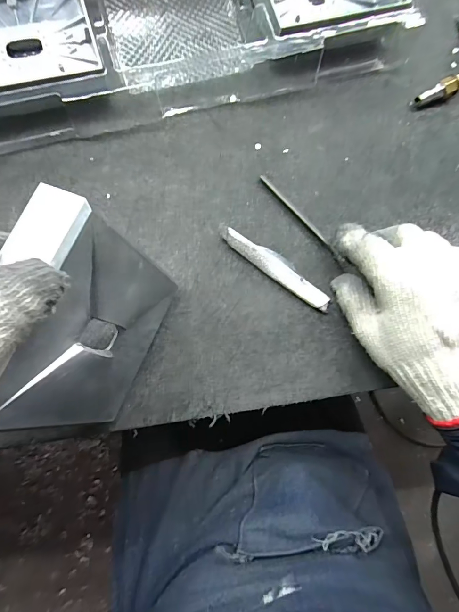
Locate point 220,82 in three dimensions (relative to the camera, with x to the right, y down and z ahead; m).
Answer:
(-0.009, -0.226, 0.342)

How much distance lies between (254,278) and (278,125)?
162mm

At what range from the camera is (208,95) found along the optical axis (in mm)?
340

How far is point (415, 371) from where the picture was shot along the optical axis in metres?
0.251

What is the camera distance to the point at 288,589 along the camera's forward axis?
0.848 feet

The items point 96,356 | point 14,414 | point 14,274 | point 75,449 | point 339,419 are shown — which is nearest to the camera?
point 14,274

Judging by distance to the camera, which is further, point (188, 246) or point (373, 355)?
point (188, 246)

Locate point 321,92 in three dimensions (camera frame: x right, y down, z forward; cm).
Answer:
(9.6, -22.2, 35.3)

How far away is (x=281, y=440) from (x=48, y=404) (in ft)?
0.811

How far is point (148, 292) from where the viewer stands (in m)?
0.255

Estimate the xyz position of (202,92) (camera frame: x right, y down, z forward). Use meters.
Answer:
(-0.027, -0.215, 0.340)

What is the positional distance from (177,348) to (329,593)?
22.0 cm

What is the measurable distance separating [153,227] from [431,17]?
38.6cm

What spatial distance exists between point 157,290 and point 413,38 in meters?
0.385

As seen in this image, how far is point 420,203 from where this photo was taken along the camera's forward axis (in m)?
0.344

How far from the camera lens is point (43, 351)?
189mm

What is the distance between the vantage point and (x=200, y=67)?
1.137ft

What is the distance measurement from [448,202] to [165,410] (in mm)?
346

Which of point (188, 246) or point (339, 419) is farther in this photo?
point (339, 419)

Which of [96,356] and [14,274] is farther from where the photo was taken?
[96,356]

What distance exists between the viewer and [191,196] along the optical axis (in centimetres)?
32.6

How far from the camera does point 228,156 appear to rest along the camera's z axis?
333 mm

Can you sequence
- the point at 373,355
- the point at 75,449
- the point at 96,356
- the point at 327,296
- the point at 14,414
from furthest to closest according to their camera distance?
the point at 75,449 → the point at 327,296 → the point at 373,355 → the point at 96,356 → the point at 14,414
